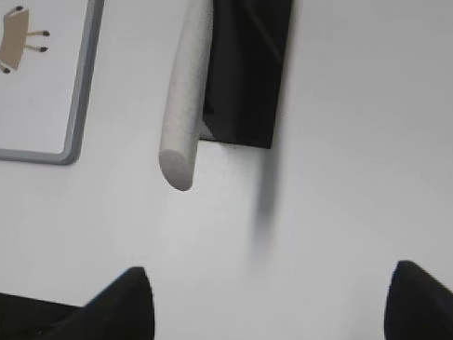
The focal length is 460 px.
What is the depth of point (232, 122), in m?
0.374
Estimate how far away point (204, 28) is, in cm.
27.9
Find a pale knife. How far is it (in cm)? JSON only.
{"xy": [185, 103], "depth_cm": 26.5}
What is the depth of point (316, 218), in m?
0.402
